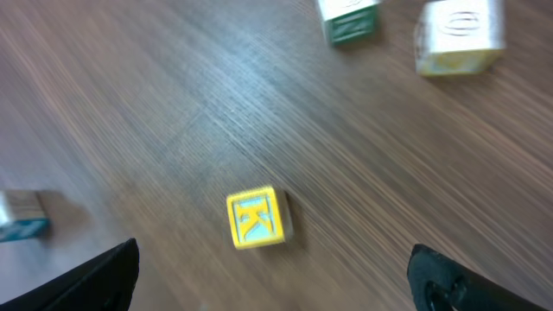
What about the cube @ 256,206, within 3 centimeters of the jaw tips? Write 1 for yes and 0 for no.
0

